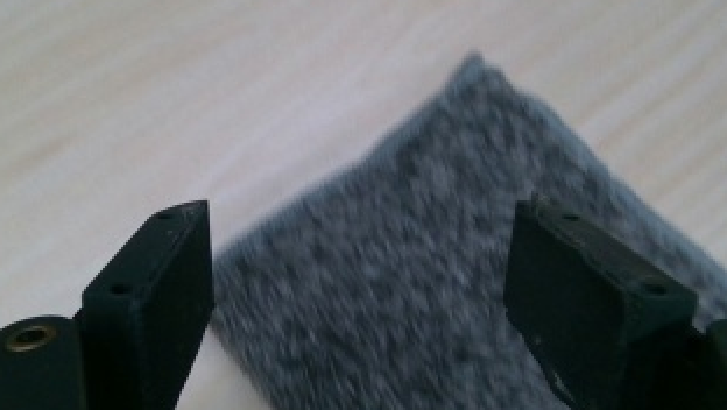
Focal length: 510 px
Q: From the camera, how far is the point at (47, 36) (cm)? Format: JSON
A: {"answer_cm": 21.4}
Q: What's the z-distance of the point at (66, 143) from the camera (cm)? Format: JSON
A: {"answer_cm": 19.5}
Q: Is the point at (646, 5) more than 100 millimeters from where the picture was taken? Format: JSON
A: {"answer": true}
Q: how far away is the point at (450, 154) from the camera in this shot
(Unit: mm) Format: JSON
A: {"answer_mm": 194}
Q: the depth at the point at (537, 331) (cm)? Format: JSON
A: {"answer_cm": 9.6}
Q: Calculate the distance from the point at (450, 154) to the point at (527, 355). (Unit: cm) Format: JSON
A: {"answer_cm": 7.5}
